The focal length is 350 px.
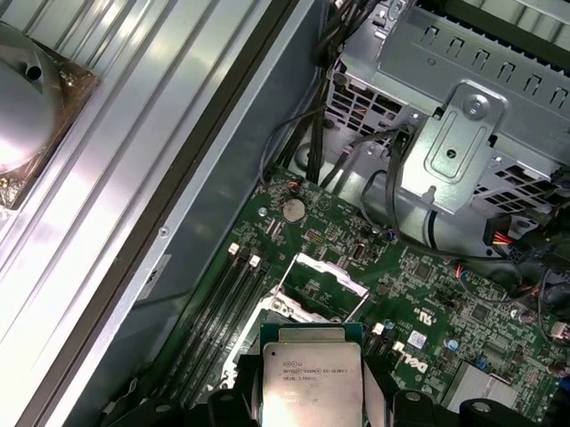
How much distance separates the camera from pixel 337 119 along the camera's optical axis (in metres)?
0.320

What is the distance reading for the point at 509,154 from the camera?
0.232 meters

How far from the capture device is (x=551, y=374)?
0.289m

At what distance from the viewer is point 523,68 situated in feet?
0.772

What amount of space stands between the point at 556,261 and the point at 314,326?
7.42 inches

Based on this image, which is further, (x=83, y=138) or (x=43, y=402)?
(x=83, y=138)

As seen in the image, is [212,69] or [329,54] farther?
[212,69]

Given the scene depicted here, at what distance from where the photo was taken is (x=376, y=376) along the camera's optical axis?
0.435ft

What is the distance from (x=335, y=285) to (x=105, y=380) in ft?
0.607

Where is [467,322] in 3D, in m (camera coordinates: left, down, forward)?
(-0.156, 0.088, 0.297)

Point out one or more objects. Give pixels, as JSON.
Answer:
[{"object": "cpu cover", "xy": [331, 269]}]

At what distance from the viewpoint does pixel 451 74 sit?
0.779 ft

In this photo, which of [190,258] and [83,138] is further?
[83,138]

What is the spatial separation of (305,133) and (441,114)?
5.15 inches

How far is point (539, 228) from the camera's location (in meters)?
0.226

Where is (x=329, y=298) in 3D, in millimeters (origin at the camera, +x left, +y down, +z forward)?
(-40, 69, 304)

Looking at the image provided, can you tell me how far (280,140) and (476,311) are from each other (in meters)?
0.225

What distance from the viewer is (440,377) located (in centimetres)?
29.3
